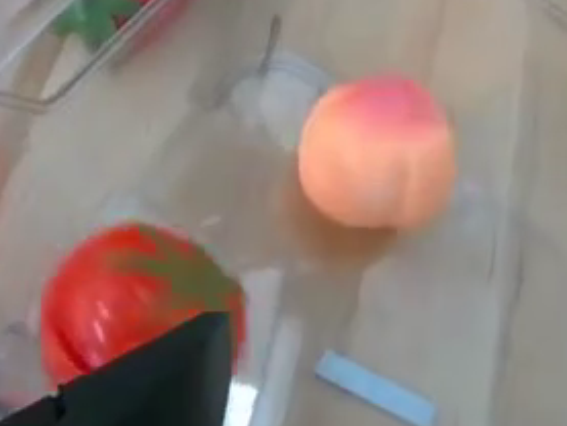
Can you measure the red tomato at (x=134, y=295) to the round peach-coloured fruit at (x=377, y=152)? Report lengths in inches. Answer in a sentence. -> distance from the red tomato at (x=134, y=295) to the round peach-coloured fruit at (x=377, y=152) is roughly 3.3 inches
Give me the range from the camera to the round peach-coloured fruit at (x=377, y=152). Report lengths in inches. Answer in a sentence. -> By my estimate, the round peach-coloured fruit at (x=377, y=152) is 8.1 inches from the camera.
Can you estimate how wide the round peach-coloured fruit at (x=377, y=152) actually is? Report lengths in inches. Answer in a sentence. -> The real width of the round peach-coloured fruit at (x=377, y=152) is roughly 2.0 inches.
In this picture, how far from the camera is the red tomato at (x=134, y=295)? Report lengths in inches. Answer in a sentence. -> The distance from the camera to the red tomato at (x=134, y=295) is 6.6 inches.
